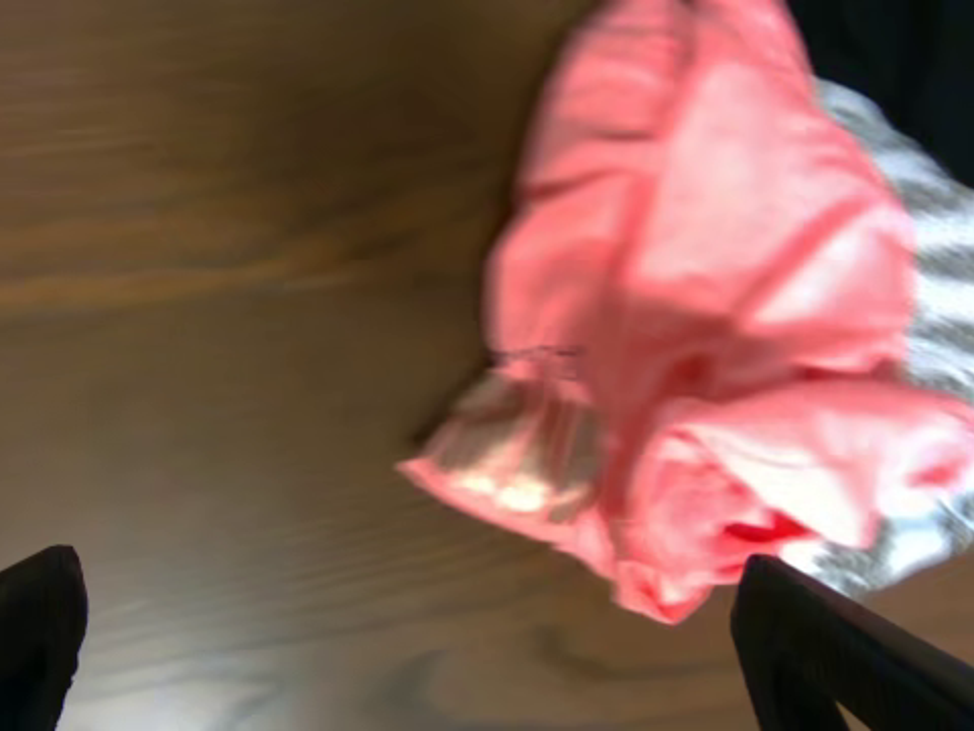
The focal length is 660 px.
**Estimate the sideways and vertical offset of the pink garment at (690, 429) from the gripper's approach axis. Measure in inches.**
In the end effector's frame, pointing the fingers straight at the pink garment at (690, 429) calls for a shift of 3.7 in right and 1.6 in down.

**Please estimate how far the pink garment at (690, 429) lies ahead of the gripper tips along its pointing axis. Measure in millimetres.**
To be level with the pink garment at (690, 429), the gripper must still advance 122 mm.

